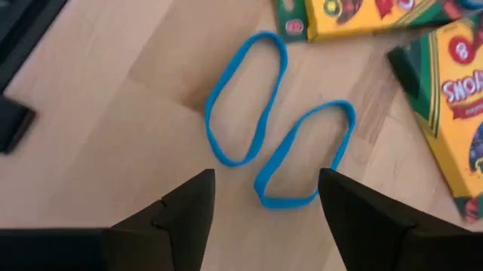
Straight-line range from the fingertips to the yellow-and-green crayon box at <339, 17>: 99 millimetres.
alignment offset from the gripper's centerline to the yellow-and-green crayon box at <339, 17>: 43 millimetres right / 71 millimetres up.
